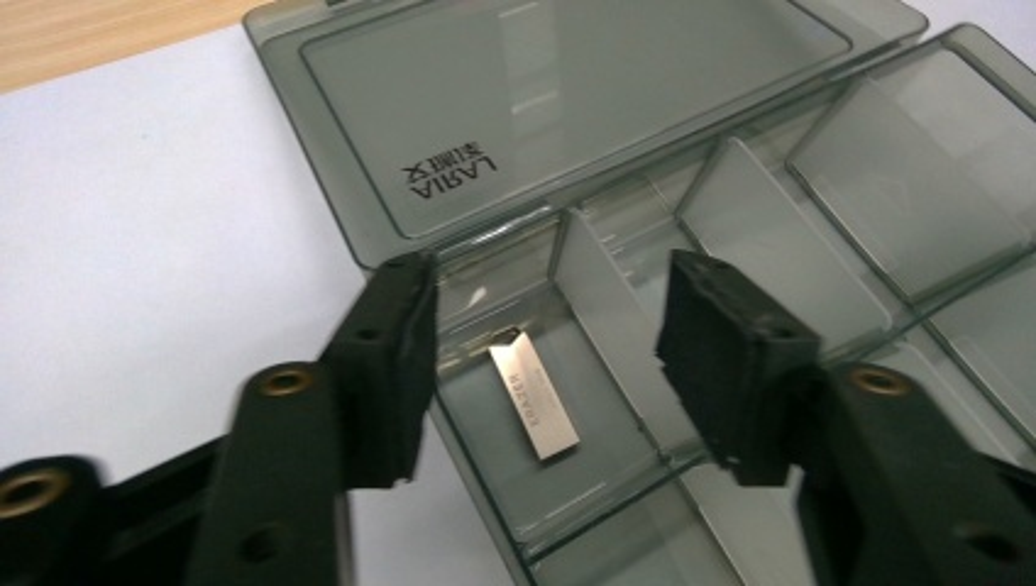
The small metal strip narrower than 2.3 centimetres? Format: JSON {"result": true}
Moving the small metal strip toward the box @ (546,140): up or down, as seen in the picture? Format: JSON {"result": "up"}
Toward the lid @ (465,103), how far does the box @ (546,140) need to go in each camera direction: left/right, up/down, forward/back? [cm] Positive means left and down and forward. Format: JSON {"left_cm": 2.8, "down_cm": -1.5, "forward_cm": 0.6}
